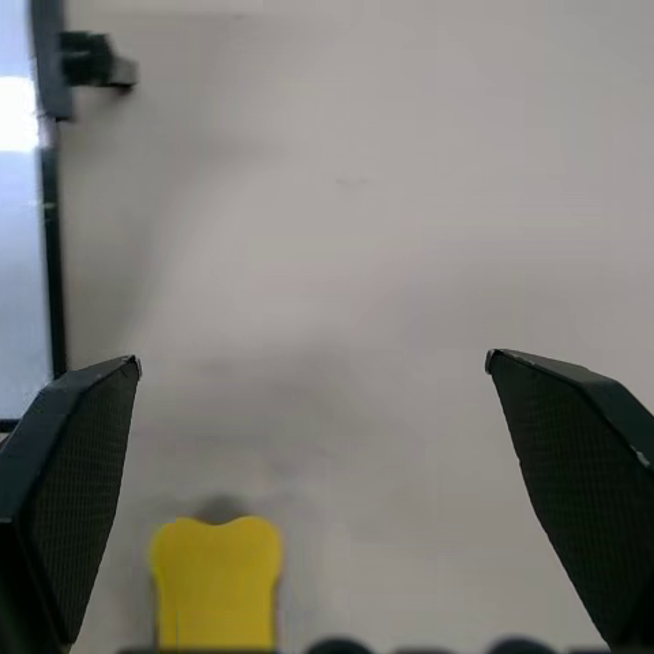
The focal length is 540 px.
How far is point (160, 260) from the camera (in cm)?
17.0
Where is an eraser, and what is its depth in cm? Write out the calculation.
Location: (217, 578)
Edge pixels: (151, 584), (278, 584)
Size in pixels = 278 - 151 = 127 px
Real size ≈ 3.5 cm
Depth = focal length * real size / size in pixels = 540 * 3.5 / 127 = 14.9 cm
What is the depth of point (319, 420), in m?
0.18
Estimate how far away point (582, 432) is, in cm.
7.4
